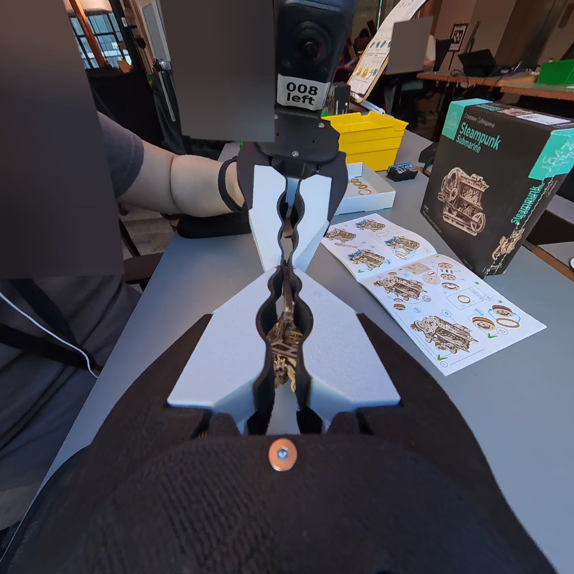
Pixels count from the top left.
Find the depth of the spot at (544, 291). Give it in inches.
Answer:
The range from the camera to the spot at (544, 291) is 11.8in.
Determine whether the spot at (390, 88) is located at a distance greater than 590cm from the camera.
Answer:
no
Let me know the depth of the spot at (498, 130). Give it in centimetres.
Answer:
Measured from the camera, the spot at (498, 130) is 26.9cm away.
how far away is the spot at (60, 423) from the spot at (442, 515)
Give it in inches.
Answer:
A straight line from the spot at (442, 515) to the spot at (60, 423) would be 14.3in long.
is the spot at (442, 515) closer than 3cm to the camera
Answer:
no
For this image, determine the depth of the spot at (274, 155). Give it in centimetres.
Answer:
The estimated depth of the spot at (274, 155) from the camera is 19.2cm.
